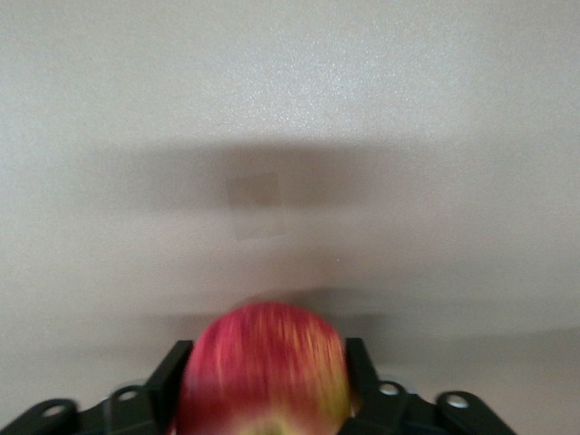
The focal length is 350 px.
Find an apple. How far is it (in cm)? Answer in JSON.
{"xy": [265, 373], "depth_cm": 11.2}
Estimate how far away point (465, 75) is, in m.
0.142
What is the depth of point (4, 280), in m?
0.164
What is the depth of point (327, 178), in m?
0.153
